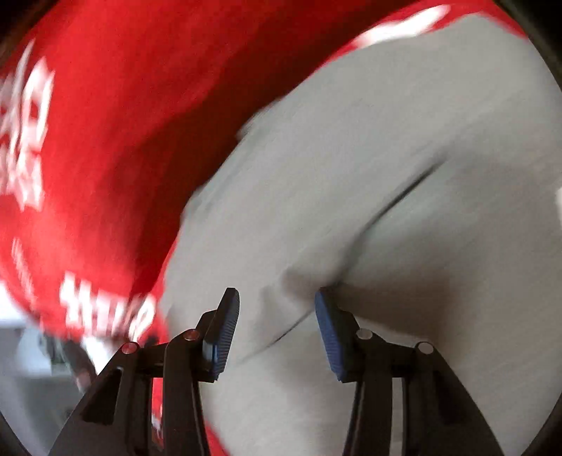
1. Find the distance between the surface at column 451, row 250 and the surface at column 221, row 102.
238 millimeters
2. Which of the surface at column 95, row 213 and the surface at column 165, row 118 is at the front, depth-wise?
the surface at column 165, row 118
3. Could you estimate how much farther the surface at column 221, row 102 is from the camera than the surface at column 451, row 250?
116 millimeters
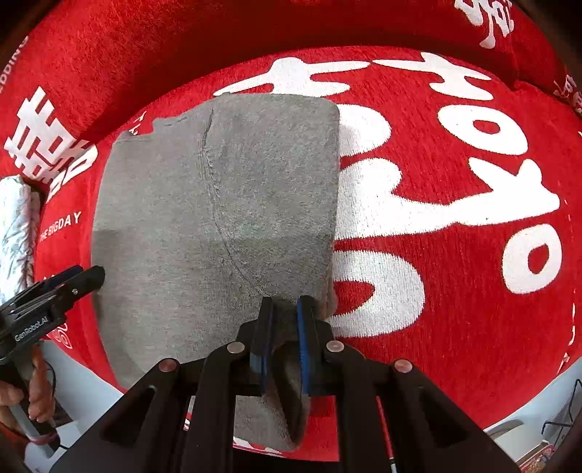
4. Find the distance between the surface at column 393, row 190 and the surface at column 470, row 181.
83 millimeters
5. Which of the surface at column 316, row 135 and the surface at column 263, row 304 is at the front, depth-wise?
the surface at column 263, row 304
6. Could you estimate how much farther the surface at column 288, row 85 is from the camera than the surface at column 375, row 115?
37 millimeters
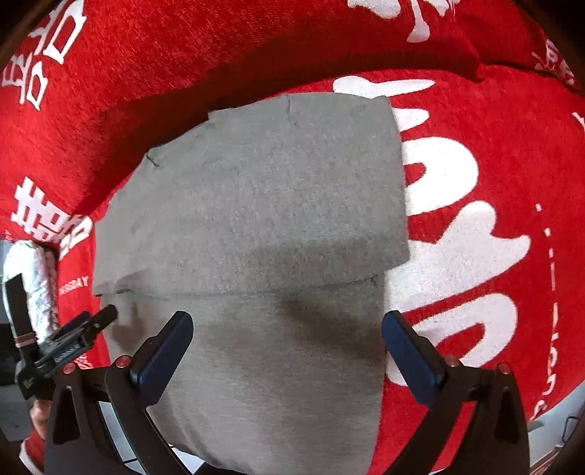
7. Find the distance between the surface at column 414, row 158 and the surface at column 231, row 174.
167 millimeters
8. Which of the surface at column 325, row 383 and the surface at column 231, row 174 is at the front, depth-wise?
the surface at column 325, row 383
